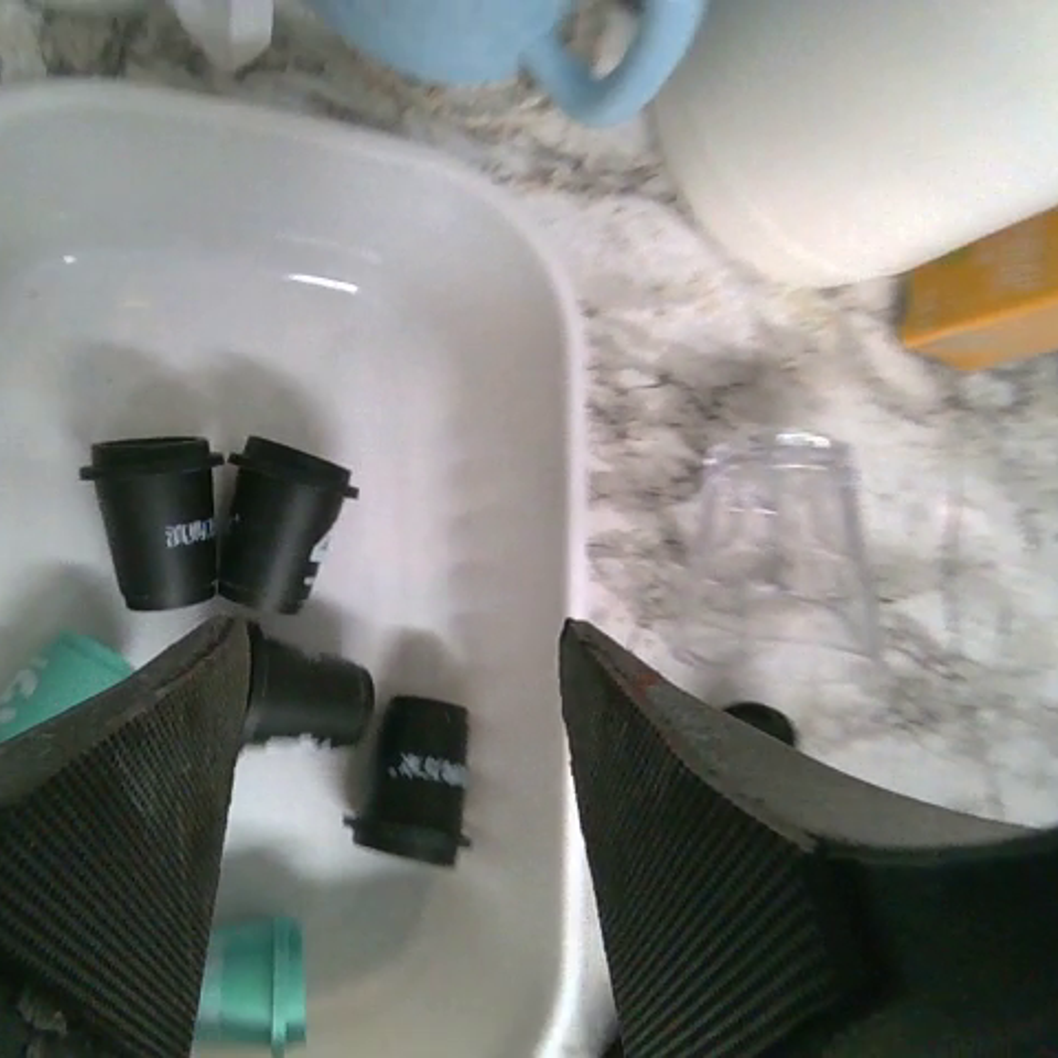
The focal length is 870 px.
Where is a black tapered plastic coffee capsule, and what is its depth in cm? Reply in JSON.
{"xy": [415, 810], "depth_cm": 23.2}
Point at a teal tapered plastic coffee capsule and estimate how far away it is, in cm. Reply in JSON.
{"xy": [252, 986], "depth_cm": 21.5}
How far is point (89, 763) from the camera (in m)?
0.084
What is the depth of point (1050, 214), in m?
0.290
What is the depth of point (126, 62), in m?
0.254
